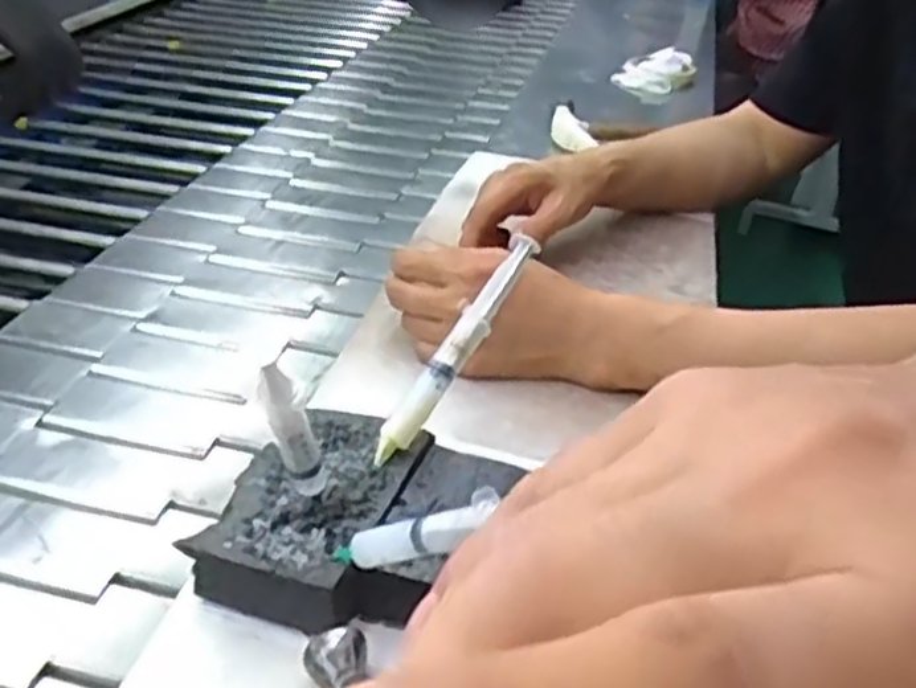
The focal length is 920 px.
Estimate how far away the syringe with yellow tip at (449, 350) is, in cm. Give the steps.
Endpoints: (533, 238), (375, 466)
Actual size ≈ 14.8 cm
Size in the image = √((533 − 375)² + (466 − 238)²) = 277 px
Depth = focal length × actual size ÷ size in the image = 920 × 14.8 ÷ 277 = 49.2 cm
